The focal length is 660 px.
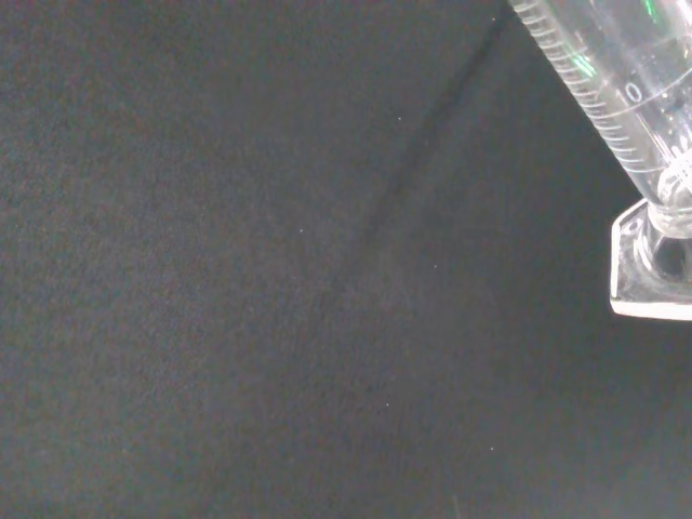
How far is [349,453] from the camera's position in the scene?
34.1 centimetres

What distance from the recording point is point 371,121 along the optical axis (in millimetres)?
293

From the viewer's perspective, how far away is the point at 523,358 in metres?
0.356

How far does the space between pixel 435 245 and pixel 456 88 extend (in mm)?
74

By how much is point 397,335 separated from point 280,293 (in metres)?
0.065

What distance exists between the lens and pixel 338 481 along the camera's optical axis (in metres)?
0.344

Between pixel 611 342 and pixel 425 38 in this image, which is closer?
pixel 425 38

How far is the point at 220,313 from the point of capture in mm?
299

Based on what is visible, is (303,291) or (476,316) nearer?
(303,291)

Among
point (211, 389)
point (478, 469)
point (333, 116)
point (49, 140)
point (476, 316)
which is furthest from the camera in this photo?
point (478, 469)

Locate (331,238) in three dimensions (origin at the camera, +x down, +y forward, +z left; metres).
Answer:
(-0.010, 0.304, 0.008)

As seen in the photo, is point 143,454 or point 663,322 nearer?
point 143,454

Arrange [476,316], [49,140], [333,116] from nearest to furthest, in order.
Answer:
[49,140] < [333,116] < [476,316]

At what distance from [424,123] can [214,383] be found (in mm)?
154

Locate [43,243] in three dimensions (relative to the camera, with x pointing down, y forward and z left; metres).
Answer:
(-0.007, 0.269, 0.123)

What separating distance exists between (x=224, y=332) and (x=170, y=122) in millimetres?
96

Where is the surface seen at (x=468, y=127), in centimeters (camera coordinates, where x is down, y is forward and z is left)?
(-6.2, 30.7, -5.6)

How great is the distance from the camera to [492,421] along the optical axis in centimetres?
36.2

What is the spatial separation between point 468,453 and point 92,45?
0.272m

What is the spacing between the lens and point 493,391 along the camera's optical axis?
0.357 m

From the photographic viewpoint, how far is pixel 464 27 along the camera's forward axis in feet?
0.961

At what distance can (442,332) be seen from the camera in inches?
13.25

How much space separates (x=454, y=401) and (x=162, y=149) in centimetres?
19.6
